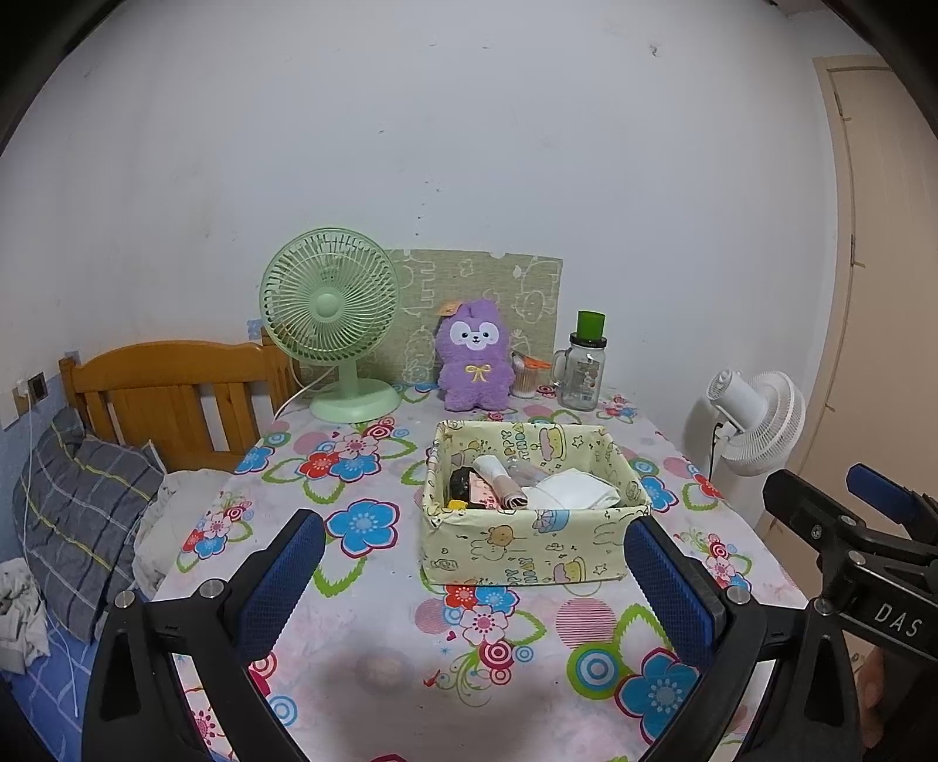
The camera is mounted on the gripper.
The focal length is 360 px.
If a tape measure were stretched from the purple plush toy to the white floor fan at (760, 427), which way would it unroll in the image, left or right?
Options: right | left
right
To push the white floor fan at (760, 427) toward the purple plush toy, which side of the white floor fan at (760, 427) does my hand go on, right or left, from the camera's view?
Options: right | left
right
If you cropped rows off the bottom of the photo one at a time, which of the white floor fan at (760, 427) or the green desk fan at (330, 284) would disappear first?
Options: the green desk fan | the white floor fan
the white floor fan
